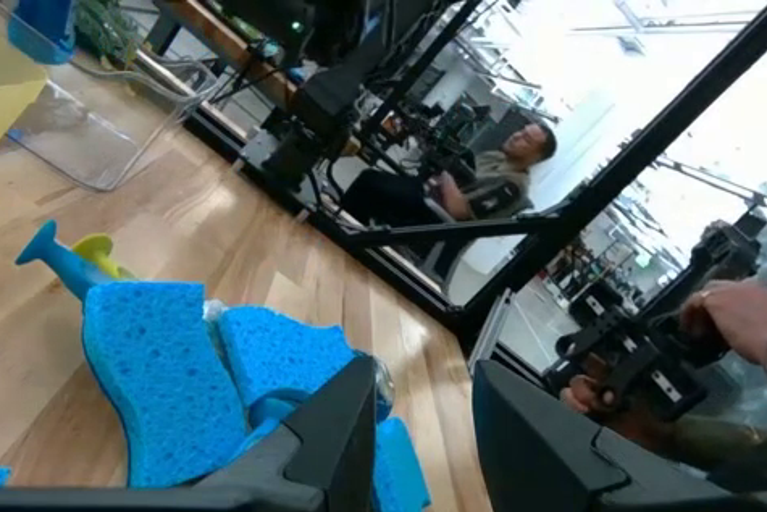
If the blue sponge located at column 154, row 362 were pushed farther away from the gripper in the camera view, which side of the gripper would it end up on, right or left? Left
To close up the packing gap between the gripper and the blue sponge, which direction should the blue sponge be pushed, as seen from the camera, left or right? Right
